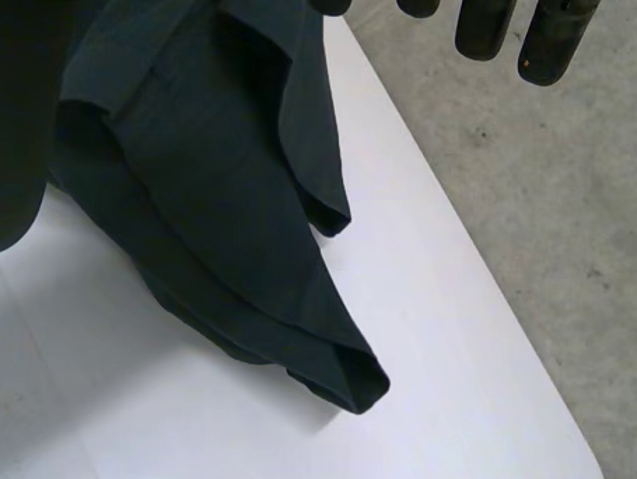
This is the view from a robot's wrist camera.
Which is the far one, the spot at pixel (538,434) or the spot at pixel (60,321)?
spot at pixel (538,434)

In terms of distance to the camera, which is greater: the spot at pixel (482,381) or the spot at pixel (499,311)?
spot at pixel (499,311)

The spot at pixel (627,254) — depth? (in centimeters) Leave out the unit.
61.1

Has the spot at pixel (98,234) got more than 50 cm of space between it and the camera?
No

